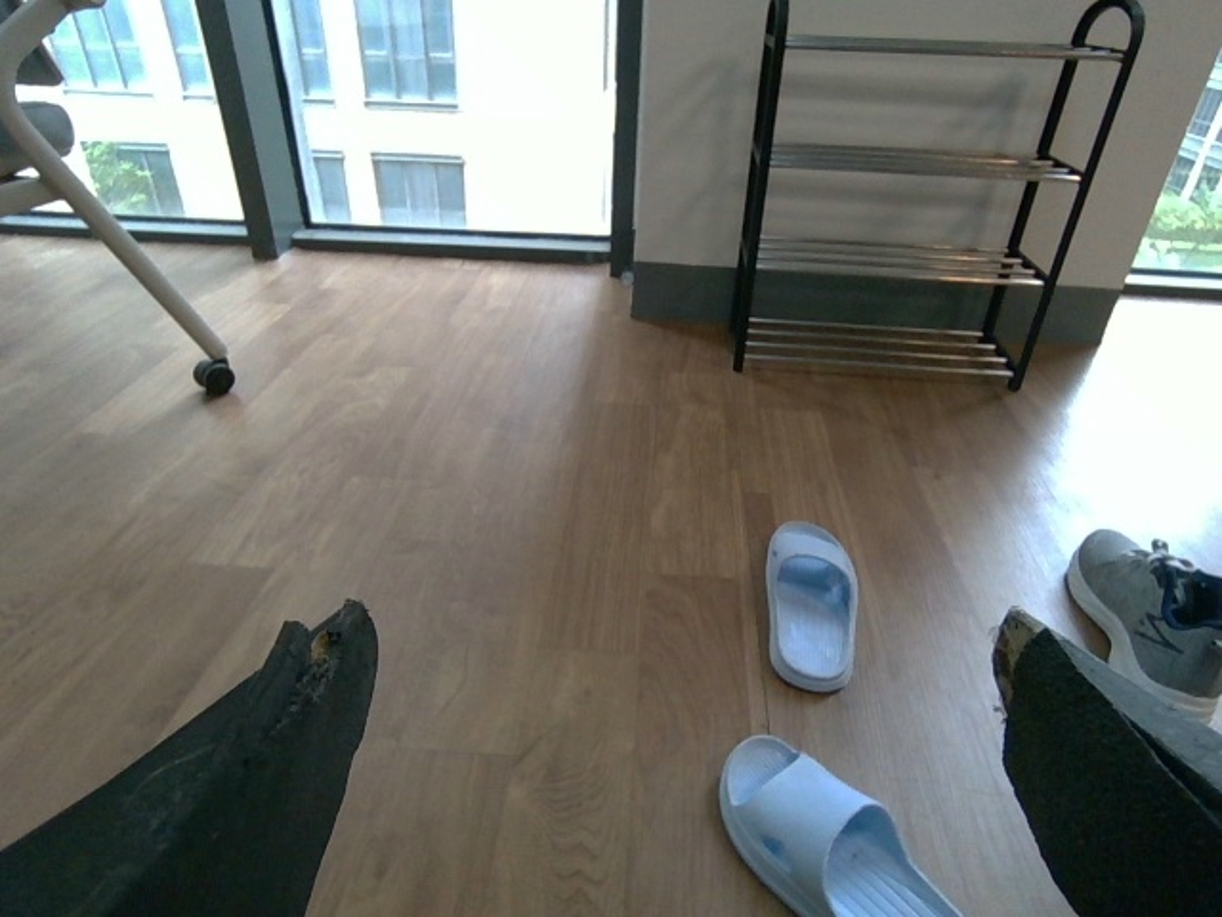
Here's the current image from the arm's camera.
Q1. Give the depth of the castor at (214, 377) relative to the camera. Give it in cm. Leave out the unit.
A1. 123

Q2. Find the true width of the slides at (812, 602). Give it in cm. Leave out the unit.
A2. 9

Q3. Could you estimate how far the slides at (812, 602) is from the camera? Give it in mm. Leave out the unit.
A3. 804

